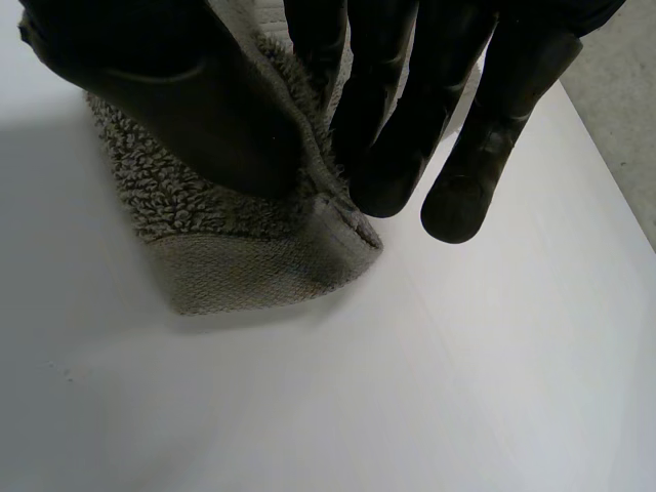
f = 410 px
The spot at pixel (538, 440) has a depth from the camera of 0.201 m.
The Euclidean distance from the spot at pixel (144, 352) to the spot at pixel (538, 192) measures 0.324 m.
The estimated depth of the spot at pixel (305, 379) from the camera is 0.129 m.
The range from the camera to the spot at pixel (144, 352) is 0.105 m.
